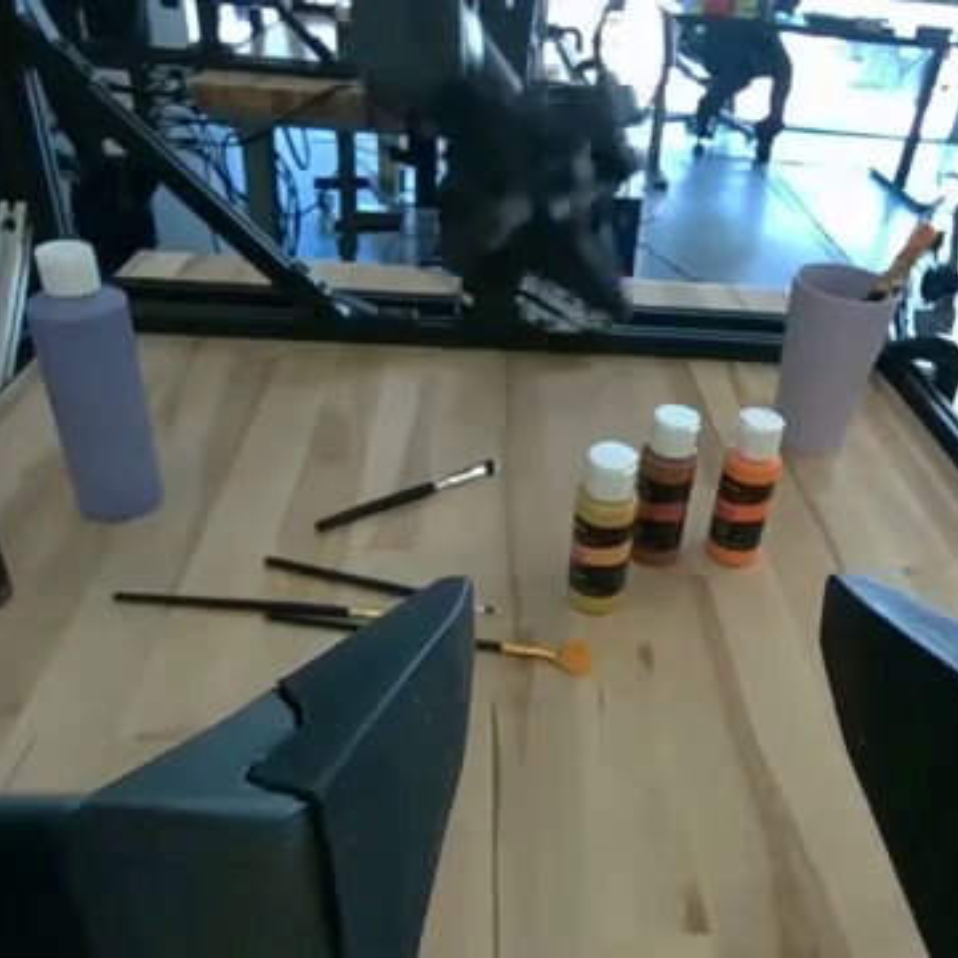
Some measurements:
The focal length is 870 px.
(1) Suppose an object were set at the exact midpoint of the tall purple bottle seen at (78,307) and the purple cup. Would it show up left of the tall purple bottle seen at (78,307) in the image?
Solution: No.
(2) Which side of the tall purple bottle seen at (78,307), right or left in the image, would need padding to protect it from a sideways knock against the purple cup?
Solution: Right.
